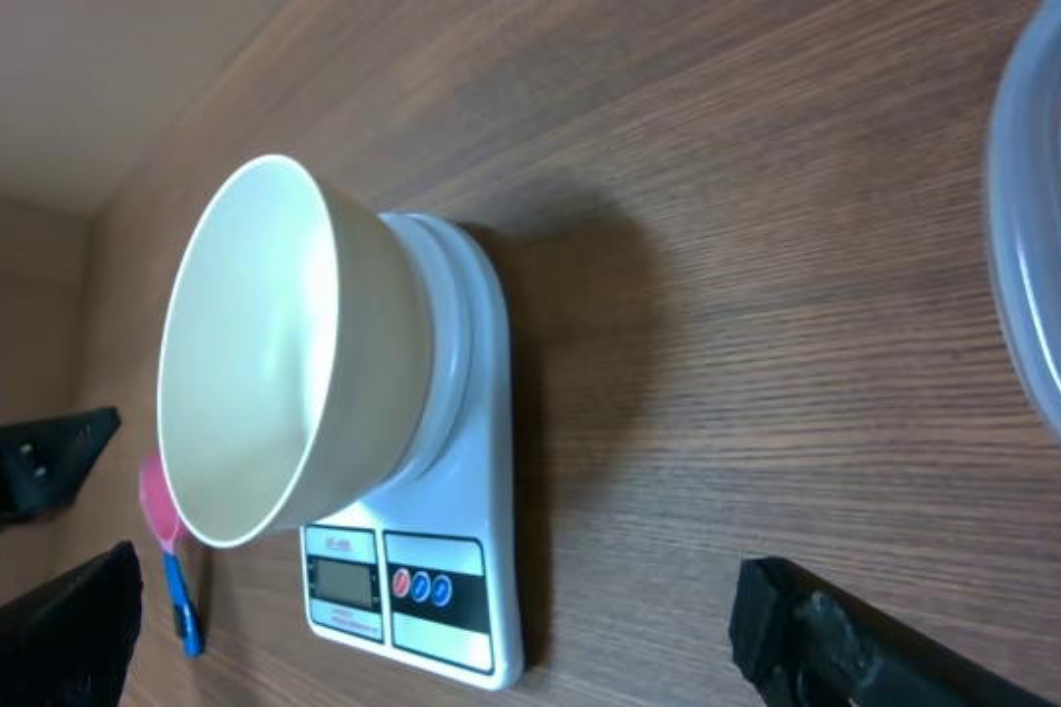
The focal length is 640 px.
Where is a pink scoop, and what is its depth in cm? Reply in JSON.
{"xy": [150, 503], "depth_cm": 50.0}
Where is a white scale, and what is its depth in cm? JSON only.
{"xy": [411, 599], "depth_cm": 29.2}
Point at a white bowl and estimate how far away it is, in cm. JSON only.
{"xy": [293, 374], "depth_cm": 34.8}
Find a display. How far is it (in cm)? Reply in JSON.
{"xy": [342, 580], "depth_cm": 33.2}
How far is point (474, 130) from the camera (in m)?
0.333
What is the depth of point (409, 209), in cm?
36.5
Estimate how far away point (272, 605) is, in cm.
42.1
